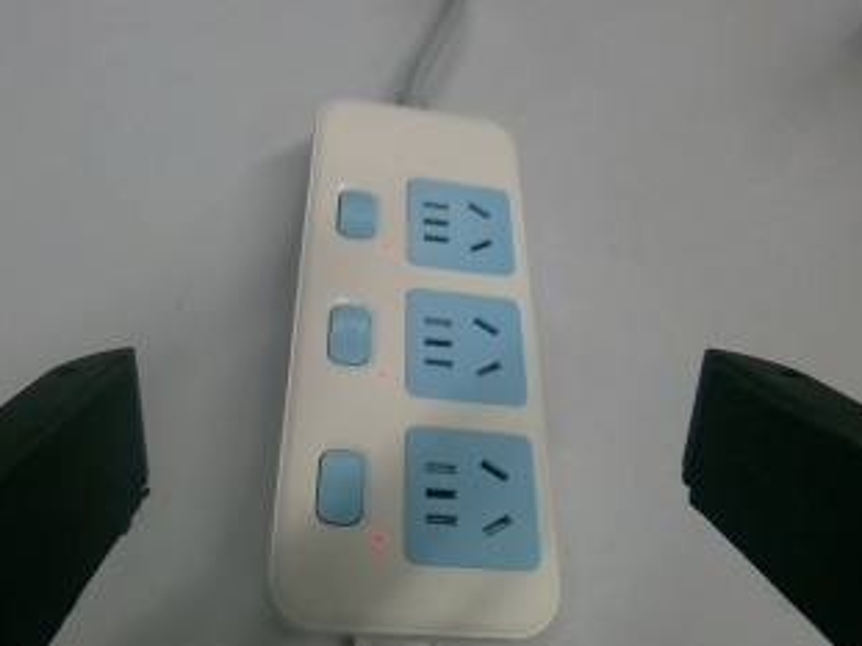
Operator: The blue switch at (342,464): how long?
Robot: about 0.7 inches
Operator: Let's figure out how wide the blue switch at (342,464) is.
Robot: about 0.5 inches
